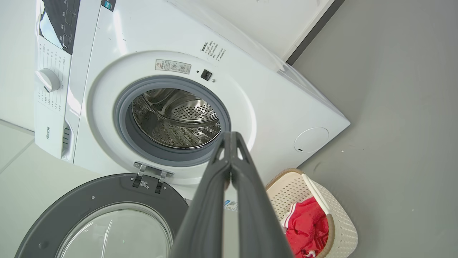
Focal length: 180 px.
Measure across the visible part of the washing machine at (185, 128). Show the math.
Real size ≈ 95.0 cm
Endpoints: (35, 128), (344, 128)
Apparent size = 344 - 35 = 309 px
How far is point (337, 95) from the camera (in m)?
0.663
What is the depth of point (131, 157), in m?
0.608
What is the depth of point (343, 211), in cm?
44.8
